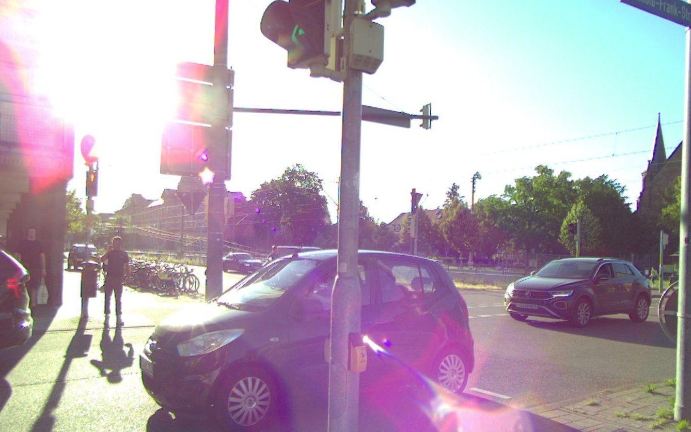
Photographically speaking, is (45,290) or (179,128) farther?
(179,128)

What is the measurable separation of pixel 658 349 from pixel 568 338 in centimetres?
140

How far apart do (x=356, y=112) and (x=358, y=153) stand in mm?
209

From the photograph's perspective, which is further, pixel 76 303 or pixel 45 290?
pixel 76 303

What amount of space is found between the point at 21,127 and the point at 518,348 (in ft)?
35.8

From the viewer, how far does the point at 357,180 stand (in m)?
2.69

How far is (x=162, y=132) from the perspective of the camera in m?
14.3

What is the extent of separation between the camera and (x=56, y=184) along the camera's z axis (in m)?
12.1

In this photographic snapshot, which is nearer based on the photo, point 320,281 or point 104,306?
point 320,281

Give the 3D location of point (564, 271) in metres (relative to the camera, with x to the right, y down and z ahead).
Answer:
(5.90, 1.47, 14.50)

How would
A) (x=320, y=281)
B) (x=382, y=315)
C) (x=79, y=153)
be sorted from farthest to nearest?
(x=79, y=153), (x=382, y=315), (x=320, y=281)

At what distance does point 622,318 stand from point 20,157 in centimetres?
1490

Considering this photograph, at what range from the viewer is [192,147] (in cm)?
1474

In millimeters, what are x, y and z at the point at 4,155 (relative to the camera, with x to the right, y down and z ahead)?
(-7788, -1333, 10936)

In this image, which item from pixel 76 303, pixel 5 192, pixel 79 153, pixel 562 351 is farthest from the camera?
pixel 5 192

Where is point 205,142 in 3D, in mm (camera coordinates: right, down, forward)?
(-4175, -2112, 14906)

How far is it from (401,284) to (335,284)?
429 centimetres

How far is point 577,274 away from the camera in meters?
12.9

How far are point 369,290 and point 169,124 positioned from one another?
11028 mm

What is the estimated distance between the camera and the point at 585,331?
1076cm

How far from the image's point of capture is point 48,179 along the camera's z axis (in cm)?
1193

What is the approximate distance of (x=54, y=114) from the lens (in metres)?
11.9

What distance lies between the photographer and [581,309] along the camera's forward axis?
12274mm
